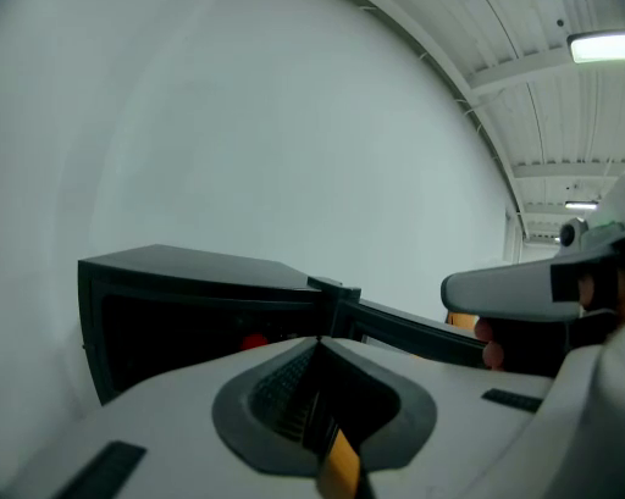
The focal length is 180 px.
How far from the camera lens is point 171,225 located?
44.8cm

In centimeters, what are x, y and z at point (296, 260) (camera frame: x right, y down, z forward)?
(-5.7, 3.8, 63.6)

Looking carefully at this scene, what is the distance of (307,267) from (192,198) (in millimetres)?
434

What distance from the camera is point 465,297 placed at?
81 mm

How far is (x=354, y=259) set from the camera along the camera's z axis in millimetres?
752

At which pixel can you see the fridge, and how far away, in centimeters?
[189,300], 19.7 centimeters

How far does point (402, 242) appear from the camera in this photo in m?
0.889

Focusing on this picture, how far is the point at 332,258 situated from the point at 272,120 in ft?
1.783

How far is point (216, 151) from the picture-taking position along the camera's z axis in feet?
1.577

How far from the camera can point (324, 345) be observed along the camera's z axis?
9.8 cm

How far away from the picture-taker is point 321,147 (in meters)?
0.636

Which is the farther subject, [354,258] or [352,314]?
[354,258]

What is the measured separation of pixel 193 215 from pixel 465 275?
0.590 m

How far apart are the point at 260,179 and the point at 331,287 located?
0.437m

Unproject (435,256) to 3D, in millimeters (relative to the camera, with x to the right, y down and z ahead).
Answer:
(799, 48, 1069)

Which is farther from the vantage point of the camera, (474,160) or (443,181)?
(474,160)

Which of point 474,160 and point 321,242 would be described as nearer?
point 321,242

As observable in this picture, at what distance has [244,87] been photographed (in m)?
0.483
